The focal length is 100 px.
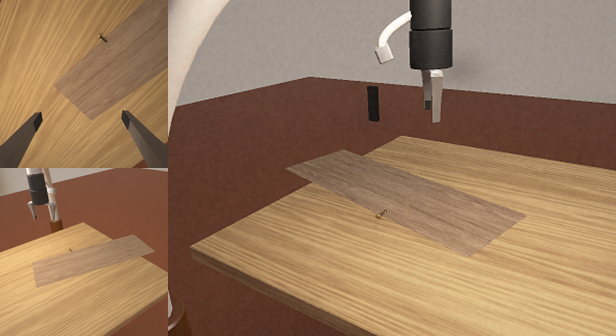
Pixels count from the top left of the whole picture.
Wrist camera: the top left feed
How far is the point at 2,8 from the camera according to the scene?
264mm

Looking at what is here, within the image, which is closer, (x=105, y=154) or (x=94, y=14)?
(x=94, y=14)

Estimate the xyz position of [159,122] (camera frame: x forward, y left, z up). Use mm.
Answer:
(392, -299, -151)

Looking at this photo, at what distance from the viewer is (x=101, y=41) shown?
0.29m

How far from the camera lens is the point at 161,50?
0.30 m

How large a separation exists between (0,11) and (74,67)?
240 mm

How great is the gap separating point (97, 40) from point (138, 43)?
11.7 centimetres

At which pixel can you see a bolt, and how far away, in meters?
(102,38), 0.278 meters

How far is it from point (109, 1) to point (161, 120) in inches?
17.43

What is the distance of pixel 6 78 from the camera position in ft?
1.09

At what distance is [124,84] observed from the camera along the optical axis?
33.5 cm

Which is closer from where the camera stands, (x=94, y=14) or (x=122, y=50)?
(x=94, y=14)

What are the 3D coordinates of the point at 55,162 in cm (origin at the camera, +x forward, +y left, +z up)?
(48.3, 13.7, -37.8)

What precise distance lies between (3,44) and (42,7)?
156mm

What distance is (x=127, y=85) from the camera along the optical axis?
0.34 metres

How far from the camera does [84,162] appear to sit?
1.574 feet

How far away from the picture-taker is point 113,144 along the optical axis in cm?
43.5
